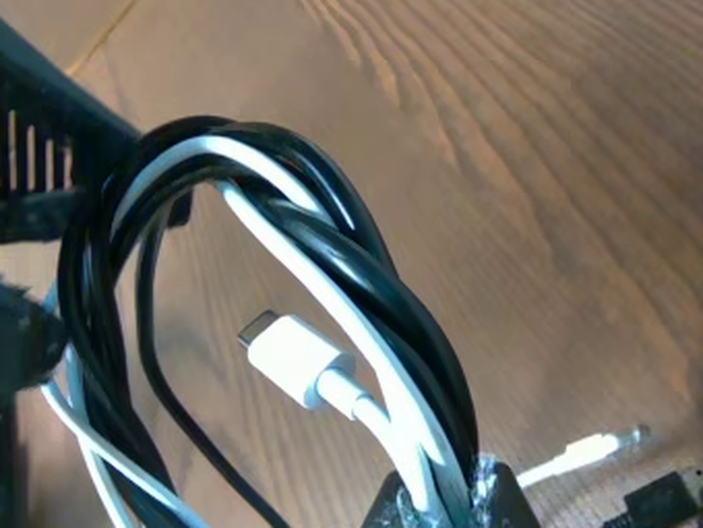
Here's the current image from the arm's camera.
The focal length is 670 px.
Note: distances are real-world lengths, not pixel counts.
Give an estimate of the distance between point x=381, y=274 and point x=579, y=48. Tell me briefly. -> It's about 28.4cm.
What's the range from the camera to point x=381, y=274? Tell me briefly. -> I'd estimate 9.2cm.
Is point x=474, y=268 out past 60cm from the camera? -> No.
Point x=395, y=230 is how far from the camera? Tell me briefly. -> I'd estimate 36.0cm.
What's the camera depth reading for point x=579, y=48? Tell me briefly. -> 32.9cm or so.
camera to point x=515, y=268 distance pls
Tell me briefly. -> Point x=515, y=268 sits about 29.7cm away.
